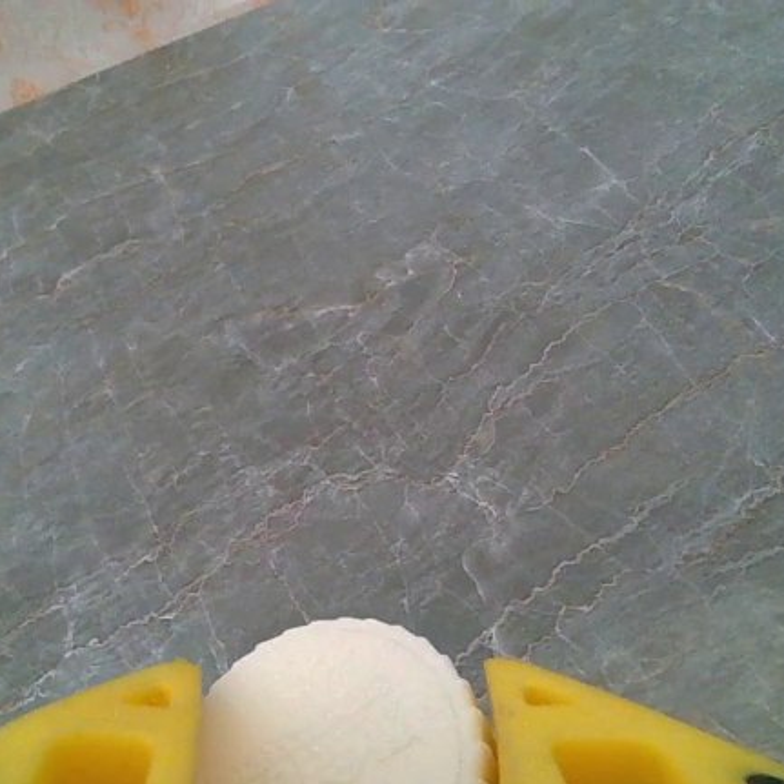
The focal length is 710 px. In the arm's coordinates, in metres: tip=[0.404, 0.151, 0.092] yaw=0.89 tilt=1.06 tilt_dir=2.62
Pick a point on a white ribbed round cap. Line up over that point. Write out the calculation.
White ribbed round cap: pixel (333, 730)
Going straight down, the gripper lands at: (357, 698)
Gap right in the image ≈ -0.001 m
Gap up in the image ≈ -0.006 m
Image right, in the arm's axes = (cos(yaw), sin(yaw)) = (cos(0.89), sin(0.89)) = (0.629, 0.777)
Image up, in the arm's axes = (-sin(yaw), cos(yaw)) = (-0.777, 0.629)
Move = gap right × image right + gap up × image up = -0.001 × (0.629, 0.777) + (-0.006) × (-0.777, 0.629) = (0.004, -0.005) m
New position = tip + move = (0.404, 0.151) + (0.004, -0.005) = (0.408, 0.146) m
Distance to move = √(0.004² + (-0.005)²) = 0.006 m
Lined up already (within 0.02 m)? 0.006 < 0.02, so yes
